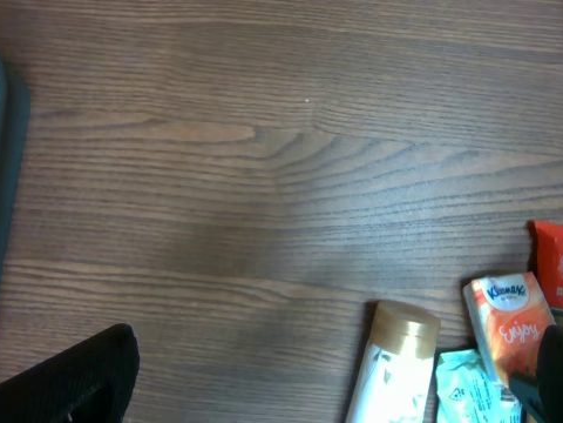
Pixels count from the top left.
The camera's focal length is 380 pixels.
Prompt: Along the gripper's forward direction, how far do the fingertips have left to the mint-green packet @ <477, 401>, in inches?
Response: 4.7 inches.

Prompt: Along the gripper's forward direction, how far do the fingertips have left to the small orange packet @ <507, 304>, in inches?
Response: 6.0 inches.

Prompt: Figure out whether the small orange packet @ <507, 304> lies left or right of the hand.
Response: Right.

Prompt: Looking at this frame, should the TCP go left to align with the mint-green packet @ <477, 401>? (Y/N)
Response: N.

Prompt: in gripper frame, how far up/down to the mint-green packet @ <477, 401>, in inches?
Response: Down: 6.9 inches.

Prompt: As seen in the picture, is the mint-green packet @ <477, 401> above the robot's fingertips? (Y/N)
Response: N.

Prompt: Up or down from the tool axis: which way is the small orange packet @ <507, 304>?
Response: Down.

